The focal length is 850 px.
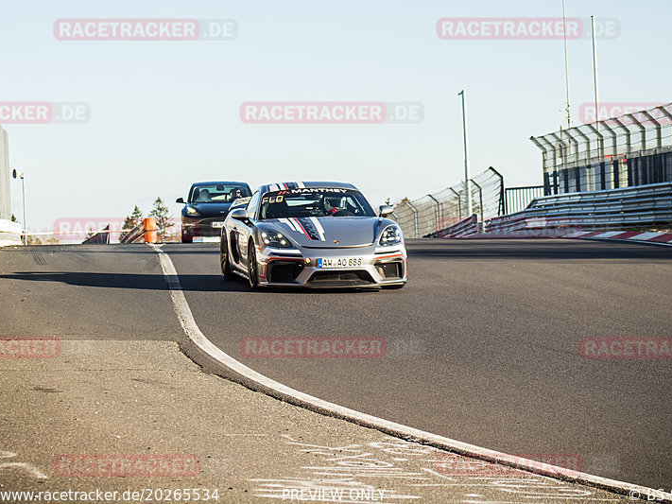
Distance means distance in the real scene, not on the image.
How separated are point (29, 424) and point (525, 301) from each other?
19.3 feet

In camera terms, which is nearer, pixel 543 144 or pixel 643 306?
pixel 643 306

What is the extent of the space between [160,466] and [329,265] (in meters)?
5.78

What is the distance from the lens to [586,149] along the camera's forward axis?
2698 centimetres

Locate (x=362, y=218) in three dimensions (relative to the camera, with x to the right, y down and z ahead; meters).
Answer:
(0.33, -0.41, 10.64)

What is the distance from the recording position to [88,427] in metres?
4.48

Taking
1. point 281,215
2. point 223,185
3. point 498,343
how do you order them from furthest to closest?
1. point 223,185
2. point 281,215
3. point 498,343

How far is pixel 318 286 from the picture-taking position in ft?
31.5

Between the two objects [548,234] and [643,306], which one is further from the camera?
[548,234]

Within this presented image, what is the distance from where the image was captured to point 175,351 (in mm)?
6668

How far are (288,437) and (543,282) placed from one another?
268 inches

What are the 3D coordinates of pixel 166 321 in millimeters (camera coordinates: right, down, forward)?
(-1613, 658, 8081)

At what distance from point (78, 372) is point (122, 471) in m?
2.18

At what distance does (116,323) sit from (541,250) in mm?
10193

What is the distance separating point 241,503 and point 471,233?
28975 millimetres

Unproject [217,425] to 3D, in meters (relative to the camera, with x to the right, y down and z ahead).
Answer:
(-0.64, 0.94, 4.62)

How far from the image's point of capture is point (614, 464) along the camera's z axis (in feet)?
13.5

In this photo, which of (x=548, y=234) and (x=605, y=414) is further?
(x=548, y=234)

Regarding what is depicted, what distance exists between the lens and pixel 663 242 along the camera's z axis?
1771 centimetres

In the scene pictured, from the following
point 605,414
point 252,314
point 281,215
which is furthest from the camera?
point 281,215

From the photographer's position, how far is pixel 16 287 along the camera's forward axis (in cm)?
1028

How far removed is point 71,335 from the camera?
7251mm

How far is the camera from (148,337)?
724cm
